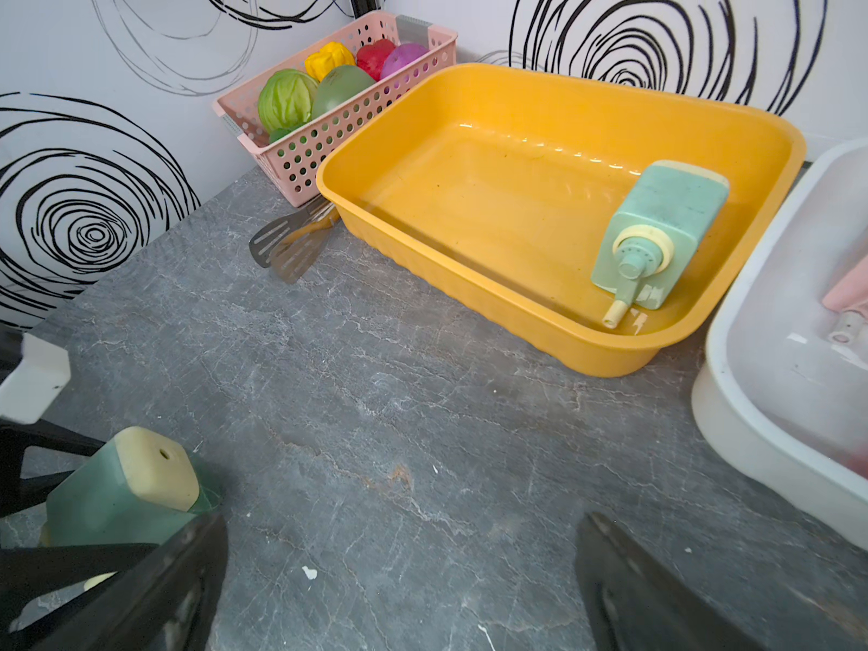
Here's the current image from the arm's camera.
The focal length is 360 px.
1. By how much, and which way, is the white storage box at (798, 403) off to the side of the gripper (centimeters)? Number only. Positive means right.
+25.2
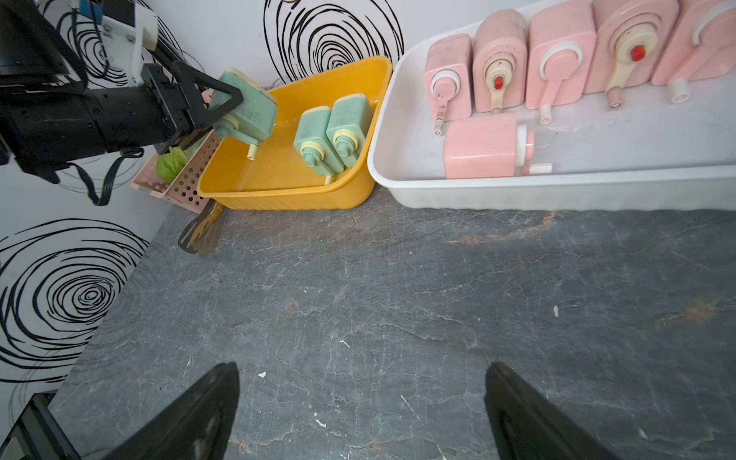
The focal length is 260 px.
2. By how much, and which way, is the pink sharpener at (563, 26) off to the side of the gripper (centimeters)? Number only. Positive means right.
+20.3
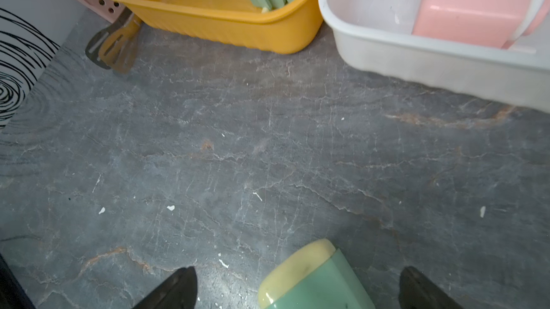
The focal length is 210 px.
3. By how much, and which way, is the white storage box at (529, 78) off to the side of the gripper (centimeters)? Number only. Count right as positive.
+16.1
